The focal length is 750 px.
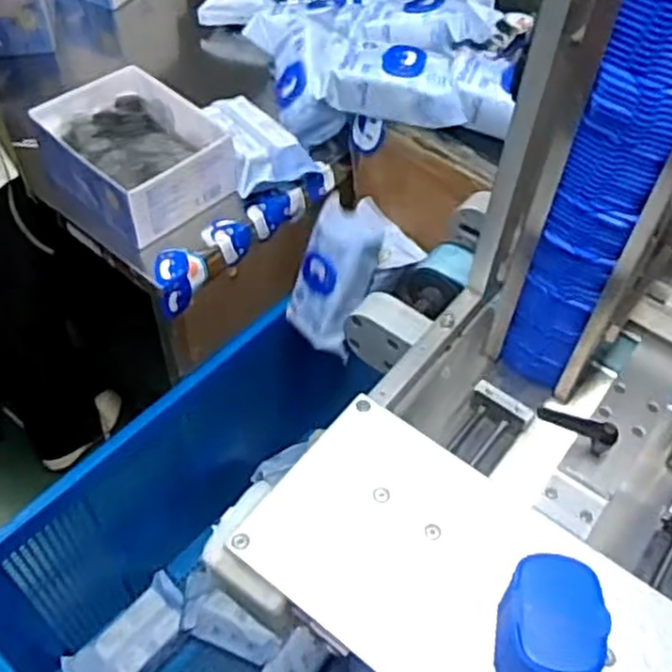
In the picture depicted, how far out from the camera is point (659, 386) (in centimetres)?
68.8

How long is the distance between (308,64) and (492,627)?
3.070 ft

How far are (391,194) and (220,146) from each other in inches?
11.14

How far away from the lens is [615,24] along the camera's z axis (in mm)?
468

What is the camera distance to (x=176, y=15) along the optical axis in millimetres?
1668

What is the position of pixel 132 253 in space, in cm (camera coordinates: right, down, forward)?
(-29.6, -12.0, 108.5)

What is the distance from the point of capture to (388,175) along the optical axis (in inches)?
46.69

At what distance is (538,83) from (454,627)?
0.42m

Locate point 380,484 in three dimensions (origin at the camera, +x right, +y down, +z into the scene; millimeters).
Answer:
(36, 121, 611)

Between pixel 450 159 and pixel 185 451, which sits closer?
pixel 450 159

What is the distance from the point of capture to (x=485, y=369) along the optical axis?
0.76 meters

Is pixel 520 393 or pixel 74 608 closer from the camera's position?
pixel 520 393

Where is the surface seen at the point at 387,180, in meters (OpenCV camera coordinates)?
(0.083, -0.249, 1.196)

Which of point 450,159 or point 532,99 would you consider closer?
point 532,99

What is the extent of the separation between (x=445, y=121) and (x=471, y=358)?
0.49 metres

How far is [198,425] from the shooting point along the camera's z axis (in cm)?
134.3

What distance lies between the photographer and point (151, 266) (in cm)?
109.2

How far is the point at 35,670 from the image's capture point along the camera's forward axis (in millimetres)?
1264

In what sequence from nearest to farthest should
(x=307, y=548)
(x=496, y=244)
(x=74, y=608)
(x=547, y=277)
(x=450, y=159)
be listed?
(x=307, y=548) → (x=547, y=277) → (x=496, y=244) → (x=450, y=159) → (x=74, y=608)

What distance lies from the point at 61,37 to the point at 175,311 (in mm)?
816

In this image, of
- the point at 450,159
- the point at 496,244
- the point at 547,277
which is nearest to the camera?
the point at 547,277

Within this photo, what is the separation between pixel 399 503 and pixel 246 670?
0.87 meters

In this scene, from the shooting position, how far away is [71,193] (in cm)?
113.7
